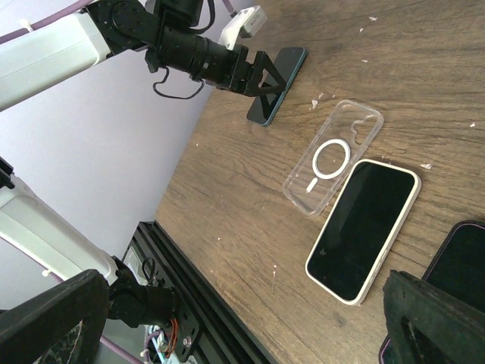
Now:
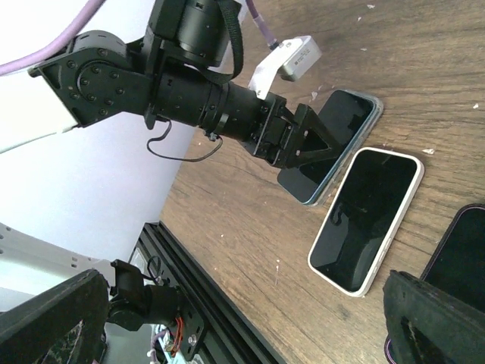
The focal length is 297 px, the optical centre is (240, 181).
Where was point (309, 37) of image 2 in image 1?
moved
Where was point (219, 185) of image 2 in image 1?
[216, 188]
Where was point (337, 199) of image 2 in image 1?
[336, 208]
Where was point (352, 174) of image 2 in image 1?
[351, 185]
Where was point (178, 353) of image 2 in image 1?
[172, 354]
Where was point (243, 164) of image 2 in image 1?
[241, 168]
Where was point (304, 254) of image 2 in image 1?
[301, 261]
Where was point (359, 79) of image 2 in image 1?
[360, 90]
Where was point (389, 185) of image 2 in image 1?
[387, 197]
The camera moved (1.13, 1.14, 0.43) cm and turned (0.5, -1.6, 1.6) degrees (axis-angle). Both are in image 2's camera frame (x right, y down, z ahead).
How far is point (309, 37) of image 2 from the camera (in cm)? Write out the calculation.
Same point in image 1: it moved, so can't triangulate
Estimated depth ≈ 29.5 cm
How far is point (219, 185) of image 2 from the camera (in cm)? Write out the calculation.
Same point in image 1: (216, 188)
Lens distortion: small
Corrected for the turn = (216, 188) rotated by (-0.5, 1.6, -1.6) degrees = (225, 191)
Shift in x = 225 − 219 = 6 px, too small to triangulate
Estimated depth ≈ 56.2 cm
